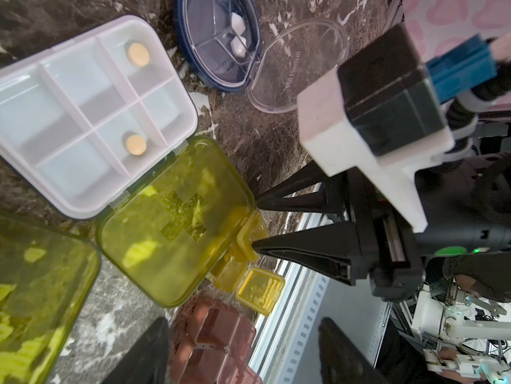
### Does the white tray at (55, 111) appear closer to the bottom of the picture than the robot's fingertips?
No.

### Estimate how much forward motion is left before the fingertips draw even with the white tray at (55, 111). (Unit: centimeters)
About 4.7 cm, forward only.

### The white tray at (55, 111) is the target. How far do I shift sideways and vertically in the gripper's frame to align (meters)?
Shift 0.083 m to the left and 0.072 m up.

